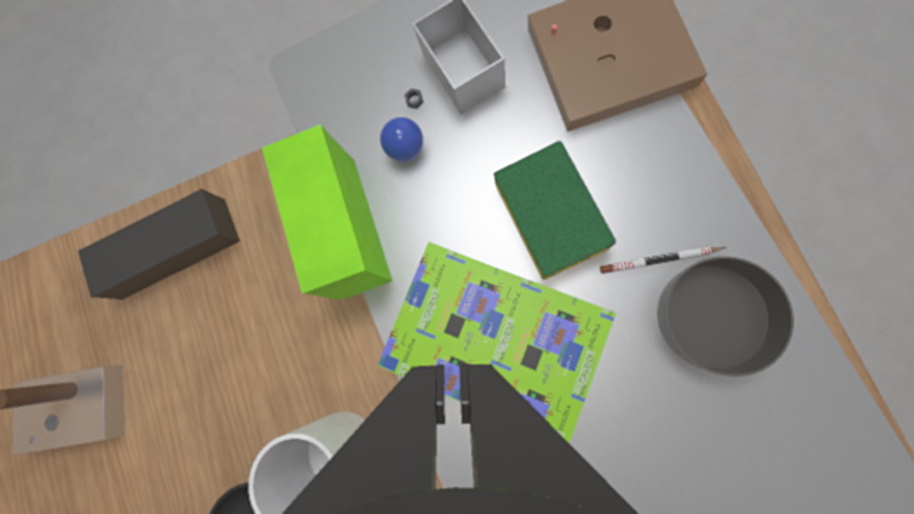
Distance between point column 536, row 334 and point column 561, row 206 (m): 0.109 m
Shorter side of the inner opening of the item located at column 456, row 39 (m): 0.047 m
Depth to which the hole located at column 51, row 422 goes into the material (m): 0.009 m
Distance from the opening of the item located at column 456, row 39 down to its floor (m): 0.045 m
